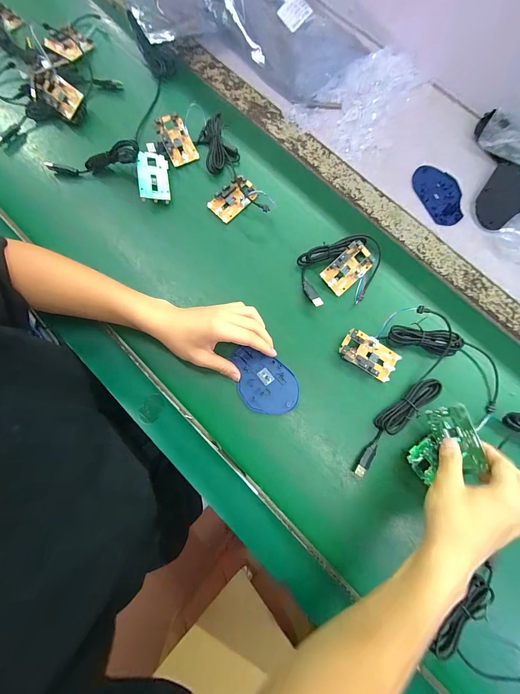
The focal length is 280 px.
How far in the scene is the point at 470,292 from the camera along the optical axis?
41.6 cm

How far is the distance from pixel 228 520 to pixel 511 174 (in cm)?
67.4

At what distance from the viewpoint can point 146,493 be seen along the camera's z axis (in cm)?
37.6

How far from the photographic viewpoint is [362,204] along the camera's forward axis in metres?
0.445

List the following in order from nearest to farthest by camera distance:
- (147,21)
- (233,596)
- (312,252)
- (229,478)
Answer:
(229,478) → (312,252) → (147,21) → (233,596)

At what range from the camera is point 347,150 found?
46.2 centimetres

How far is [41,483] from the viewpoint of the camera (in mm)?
281

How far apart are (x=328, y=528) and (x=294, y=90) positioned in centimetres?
69.6

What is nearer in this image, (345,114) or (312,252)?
(312,252)

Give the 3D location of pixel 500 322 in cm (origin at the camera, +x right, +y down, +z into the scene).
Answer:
(35.6, -3.6, 40.8)

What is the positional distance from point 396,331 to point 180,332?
290mm

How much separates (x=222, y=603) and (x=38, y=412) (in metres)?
0.534

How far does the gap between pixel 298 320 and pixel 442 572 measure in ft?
1.018

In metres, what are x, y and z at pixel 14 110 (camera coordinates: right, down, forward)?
(-0.490, -0.473, 0.550)

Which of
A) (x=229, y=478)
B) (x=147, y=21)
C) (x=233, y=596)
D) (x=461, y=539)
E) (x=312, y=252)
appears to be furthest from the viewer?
(x=233, y=596)

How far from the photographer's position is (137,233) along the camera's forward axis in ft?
1.538

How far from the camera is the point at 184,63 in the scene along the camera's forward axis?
51.8 cm

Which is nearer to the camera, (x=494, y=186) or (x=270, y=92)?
(x=494, y=186)

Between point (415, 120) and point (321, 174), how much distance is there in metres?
0.203

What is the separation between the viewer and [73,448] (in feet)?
1.079

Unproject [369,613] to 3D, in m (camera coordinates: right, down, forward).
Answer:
(0.102, 0.247, 0.255)

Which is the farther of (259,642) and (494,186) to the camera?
(259,642)

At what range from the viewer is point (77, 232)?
48.3 centimetres
